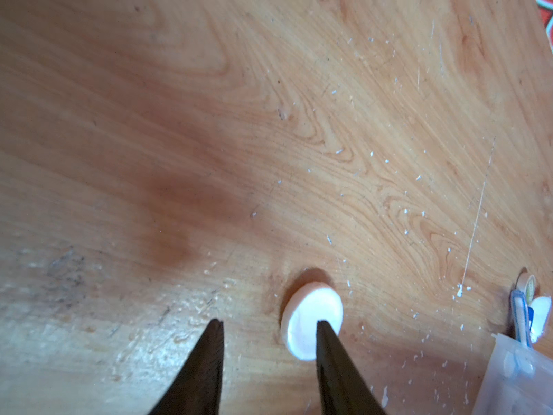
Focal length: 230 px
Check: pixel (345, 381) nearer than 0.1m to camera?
yep
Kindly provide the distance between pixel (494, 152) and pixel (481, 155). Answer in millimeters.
roughly 33mm
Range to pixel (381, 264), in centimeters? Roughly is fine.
Roughly 19cm from the viewpoint.
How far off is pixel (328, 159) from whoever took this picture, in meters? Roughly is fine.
It's 0.16m away.
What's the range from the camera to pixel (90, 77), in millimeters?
The camera is 93mm from pixel (90, 77).
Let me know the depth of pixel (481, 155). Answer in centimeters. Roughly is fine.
It's roughly 26cm from the lens.
